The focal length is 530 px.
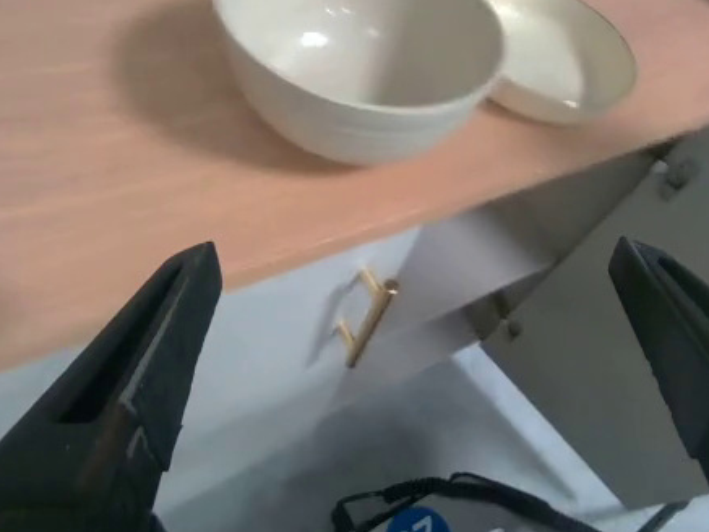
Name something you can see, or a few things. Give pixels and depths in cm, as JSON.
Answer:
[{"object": "bowl", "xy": [365, 57], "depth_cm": 29.0}]

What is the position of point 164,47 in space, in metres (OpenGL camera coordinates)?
(-0.100, 0.116, -0.288)

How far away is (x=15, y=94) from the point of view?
0.821 ft

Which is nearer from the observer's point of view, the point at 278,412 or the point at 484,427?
the point at 278,412

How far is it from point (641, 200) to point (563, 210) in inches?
4.97

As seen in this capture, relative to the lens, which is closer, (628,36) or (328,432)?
(628,36)

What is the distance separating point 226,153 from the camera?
25.9 cm

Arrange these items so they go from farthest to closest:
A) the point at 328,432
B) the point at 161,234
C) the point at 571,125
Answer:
the point at 328,432 → the point at 571,125 → the point at 161,234

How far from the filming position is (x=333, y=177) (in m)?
0.265

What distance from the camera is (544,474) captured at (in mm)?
999

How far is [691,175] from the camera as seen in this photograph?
1.772ft

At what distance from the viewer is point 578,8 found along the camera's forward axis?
1.210 feet

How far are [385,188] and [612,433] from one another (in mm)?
730

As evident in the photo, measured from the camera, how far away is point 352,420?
94.4cm

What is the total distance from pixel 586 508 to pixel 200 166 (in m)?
1.042

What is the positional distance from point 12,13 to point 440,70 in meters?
0.223

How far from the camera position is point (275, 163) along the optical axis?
0.861 feet

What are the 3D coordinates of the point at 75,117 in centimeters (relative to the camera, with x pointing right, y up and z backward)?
(-12.9, 6.8, -25.1)
